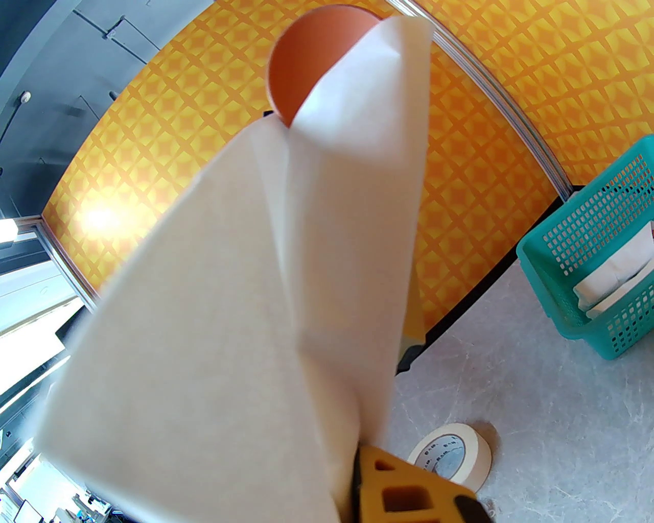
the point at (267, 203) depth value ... 8.3 centimeters
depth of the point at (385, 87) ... 7.3 centimeters
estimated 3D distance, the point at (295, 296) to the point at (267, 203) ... 2.5 centimeters
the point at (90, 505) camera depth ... 186.4 centimeters
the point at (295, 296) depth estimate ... 7.6 centimeters
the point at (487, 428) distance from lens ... 39.3 centimeters
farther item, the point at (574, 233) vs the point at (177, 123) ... the point at (177, 123)
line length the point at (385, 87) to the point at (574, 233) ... 51.2 centimeters
